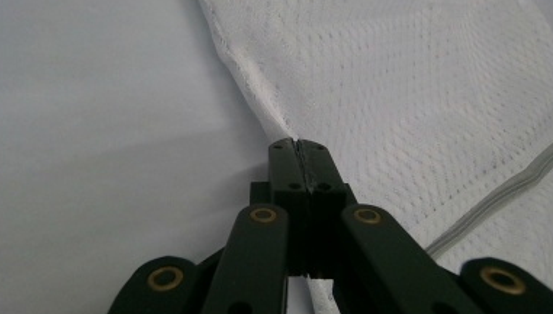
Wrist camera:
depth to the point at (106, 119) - 0.11m.
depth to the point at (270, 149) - 0.11m.
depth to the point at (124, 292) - 0.05m.
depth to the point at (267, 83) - 0.14m.
